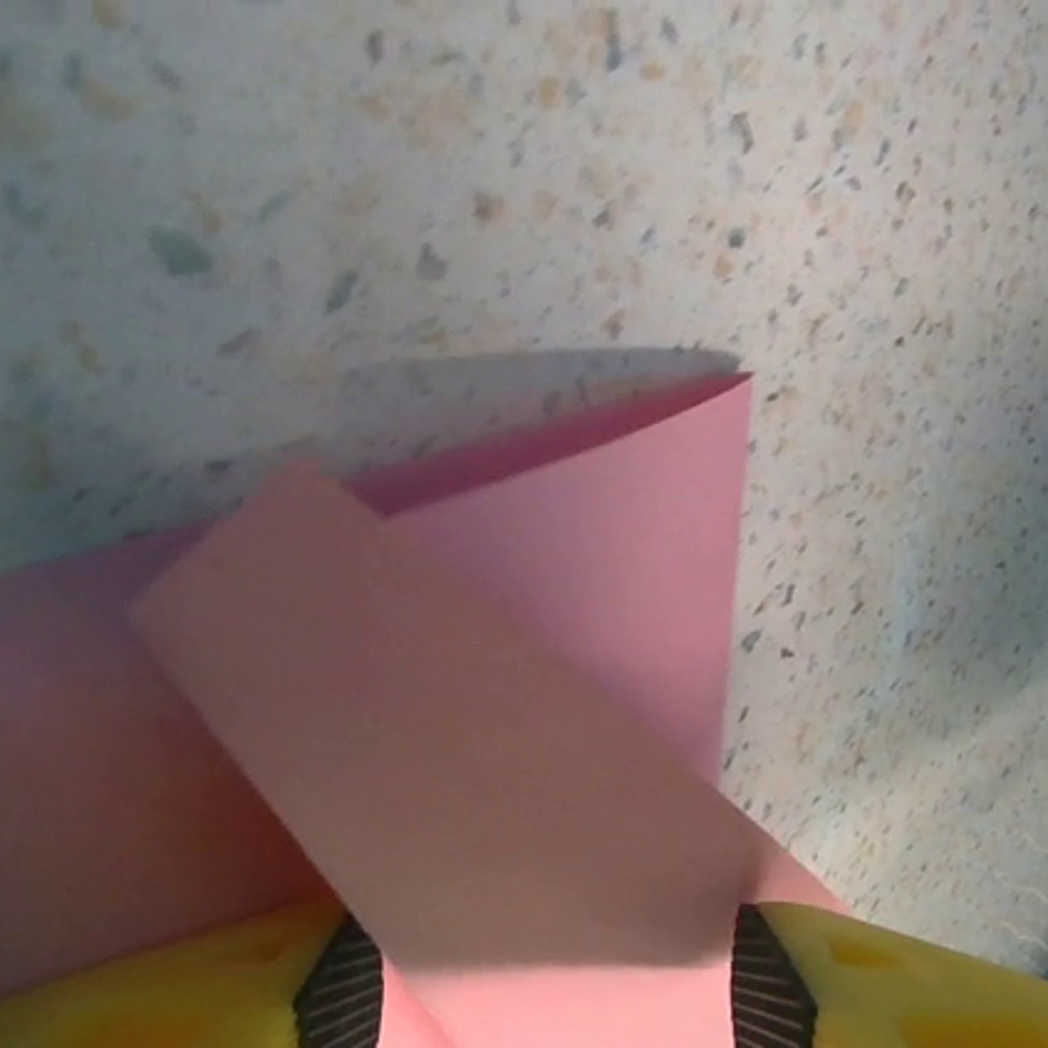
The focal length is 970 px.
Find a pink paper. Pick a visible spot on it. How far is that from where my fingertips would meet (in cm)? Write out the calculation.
Where the fingertips would meet: at (555, 947), depth ≈ 9.3 cm
Pink paper: at (551, 878), depth ≈ 8.6 cm
Ahead = object depth - fingertip depth = 8.6 - 9.3 = -0.7 cm
Right of the fingertips ≈ 0.0 cm
Down from the fingertips ≈ -0.9 cm
Distance = √(ahead² + right² + down²) = √((-0.7)² + 0.0² + (-0.9)²) = 1.1 cm
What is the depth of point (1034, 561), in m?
0.219
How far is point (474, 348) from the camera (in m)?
0.084
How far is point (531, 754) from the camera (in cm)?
8.2
